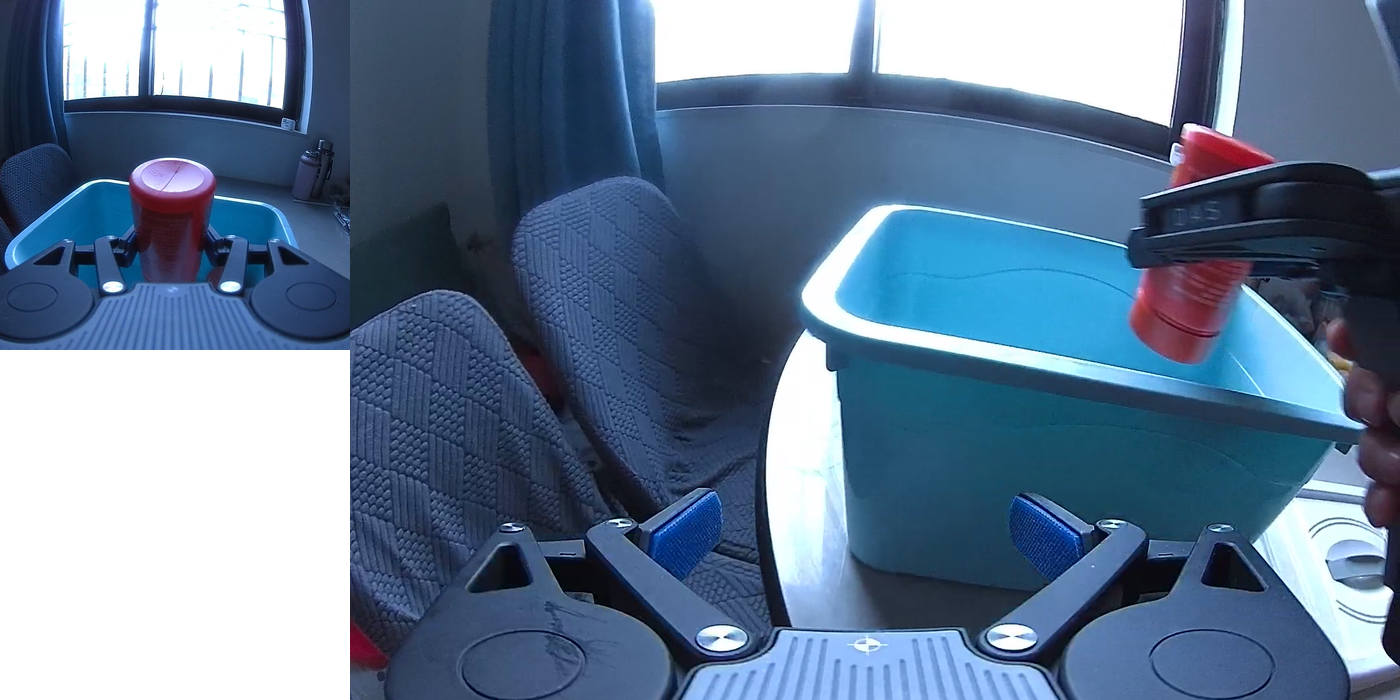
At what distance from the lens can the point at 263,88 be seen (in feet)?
2.701

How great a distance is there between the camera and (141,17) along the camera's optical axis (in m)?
0.773

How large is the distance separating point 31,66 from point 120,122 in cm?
57.6

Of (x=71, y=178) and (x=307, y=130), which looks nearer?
(x=307, y=130)

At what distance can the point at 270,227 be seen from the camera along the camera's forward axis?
261 millimetres

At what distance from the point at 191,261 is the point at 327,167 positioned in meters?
0.810

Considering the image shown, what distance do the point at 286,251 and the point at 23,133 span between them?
1090 mm

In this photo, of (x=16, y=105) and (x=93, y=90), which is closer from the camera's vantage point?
(x=16, y=105)

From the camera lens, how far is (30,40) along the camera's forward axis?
61.5 cm

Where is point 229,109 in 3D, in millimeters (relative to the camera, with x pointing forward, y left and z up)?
(869, -251, 306)

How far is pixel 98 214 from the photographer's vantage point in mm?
318

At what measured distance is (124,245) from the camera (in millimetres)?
97

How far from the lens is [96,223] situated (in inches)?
12.47

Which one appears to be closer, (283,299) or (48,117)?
(283,299)

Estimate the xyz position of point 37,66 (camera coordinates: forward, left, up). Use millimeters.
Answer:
(686, 654, 528)

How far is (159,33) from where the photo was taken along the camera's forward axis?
810mm

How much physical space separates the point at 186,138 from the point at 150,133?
0.160 meters

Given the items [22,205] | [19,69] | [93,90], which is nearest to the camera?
[22,205]

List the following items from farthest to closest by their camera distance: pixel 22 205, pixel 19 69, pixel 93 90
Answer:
pixel 93 90
pixel 19 69
pixel 22 205

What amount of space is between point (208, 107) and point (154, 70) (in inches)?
12.75

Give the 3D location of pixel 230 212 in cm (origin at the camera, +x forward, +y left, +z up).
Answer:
(28.5, -8.2, -5.5)

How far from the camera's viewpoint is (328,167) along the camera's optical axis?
63.6 cm

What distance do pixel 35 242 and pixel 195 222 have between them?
20.4 cm
